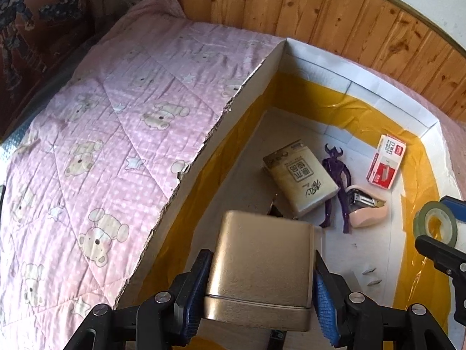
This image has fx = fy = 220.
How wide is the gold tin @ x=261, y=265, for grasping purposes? 4.2 centimeters.
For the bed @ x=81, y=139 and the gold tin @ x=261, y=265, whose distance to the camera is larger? The bed.
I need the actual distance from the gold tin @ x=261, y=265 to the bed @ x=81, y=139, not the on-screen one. 31.9 centimeters.
